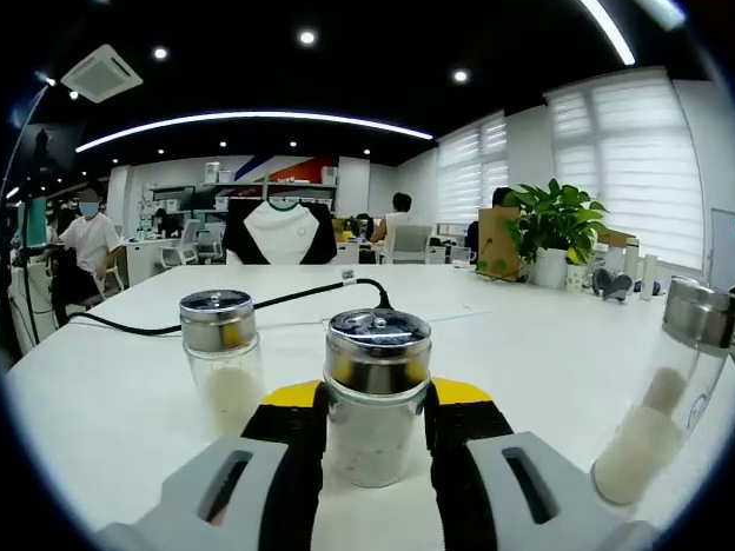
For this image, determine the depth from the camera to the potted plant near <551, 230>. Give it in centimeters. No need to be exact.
Somewhere near 58 cm.

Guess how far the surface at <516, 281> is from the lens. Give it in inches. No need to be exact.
The depth is 28 in.

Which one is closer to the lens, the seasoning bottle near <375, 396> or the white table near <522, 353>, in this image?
The seasoning bottle, by the look of it.

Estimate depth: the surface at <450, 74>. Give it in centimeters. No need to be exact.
Maybe 211 cm.

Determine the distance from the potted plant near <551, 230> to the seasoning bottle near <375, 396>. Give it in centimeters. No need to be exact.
~76 cm

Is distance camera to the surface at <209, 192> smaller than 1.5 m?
No

